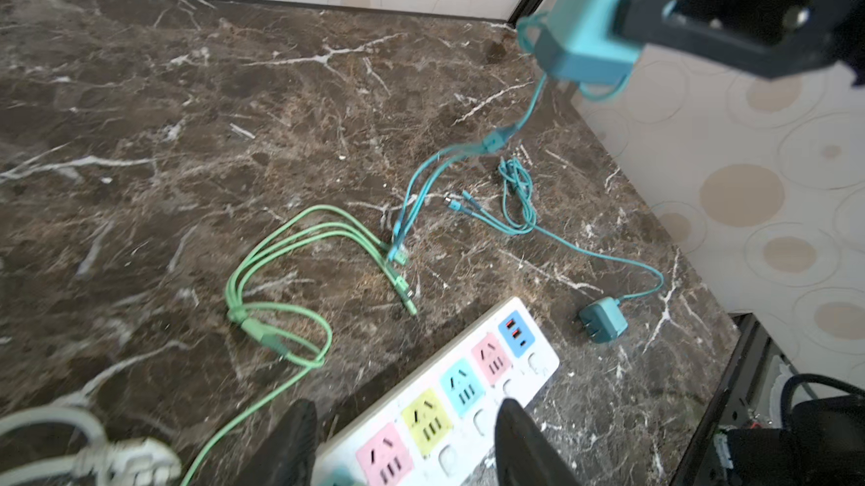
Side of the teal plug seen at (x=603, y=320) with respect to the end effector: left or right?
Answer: Right
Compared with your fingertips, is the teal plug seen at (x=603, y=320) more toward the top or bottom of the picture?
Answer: Top
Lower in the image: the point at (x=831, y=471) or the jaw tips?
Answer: The point at (x=831, y=471)
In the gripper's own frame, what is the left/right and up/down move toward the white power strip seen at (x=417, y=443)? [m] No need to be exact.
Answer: 0.01 m to the right and 0.16 m down
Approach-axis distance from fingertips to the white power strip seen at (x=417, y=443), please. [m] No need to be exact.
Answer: 0.09 m
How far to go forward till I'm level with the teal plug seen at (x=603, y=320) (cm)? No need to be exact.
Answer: 24 cm
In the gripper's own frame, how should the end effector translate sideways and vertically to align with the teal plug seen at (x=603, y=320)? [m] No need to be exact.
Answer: 0.24 m to the right and 0.18 m down
